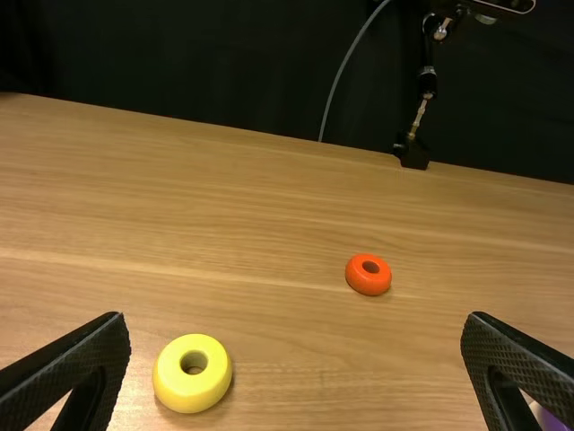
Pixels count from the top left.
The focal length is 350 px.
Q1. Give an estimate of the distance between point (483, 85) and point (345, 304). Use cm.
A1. About 58.6 cm

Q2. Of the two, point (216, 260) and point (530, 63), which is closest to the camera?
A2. Point (216, 260)

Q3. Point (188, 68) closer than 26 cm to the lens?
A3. No

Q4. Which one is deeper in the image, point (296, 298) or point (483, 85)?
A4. Point (483, 85)

